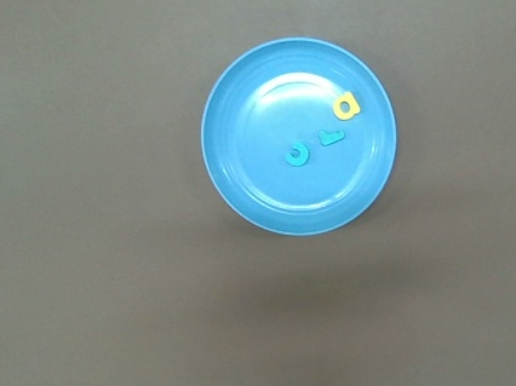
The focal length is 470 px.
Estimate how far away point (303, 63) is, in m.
0.470
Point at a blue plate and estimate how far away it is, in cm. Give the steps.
Location: (301, 165)
Endpoints: (298, 38), (298, 234)
Span in the image = 234 - 38 = 196 px
True span: about 19.5 cm
Depth = focal length * true span / span in the image = 470 * 19.5 / 196 = 46.8 cm
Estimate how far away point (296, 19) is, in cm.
46.5
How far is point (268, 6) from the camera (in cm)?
46.2
